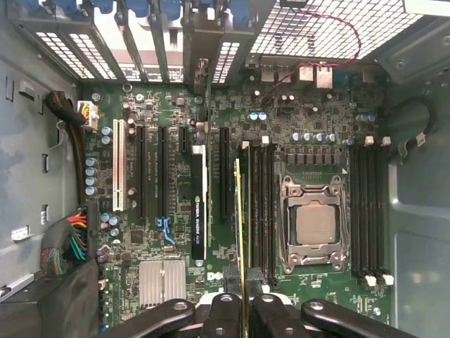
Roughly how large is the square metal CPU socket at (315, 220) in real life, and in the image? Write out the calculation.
True span: about 4.5 cm
Endpoints: (315, 201), (315, 243)
Span in the image = 243 - 201 = 42 px
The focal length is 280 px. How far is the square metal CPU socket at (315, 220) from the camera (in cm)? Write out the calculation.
Distance = focal length * true span / span in the image = 280 * 4.5 / 42 = 30.0 cm
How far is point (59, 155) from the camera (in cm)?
23.1
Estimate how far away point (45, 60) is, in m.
0.21
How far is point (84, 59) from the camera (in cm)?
21.8
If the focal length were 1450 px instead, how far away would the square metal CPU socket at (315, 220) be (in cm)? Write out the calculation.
Distance = focal length * true span / span in the image = 1450 * 4.5 / 42 = 155.4 cm
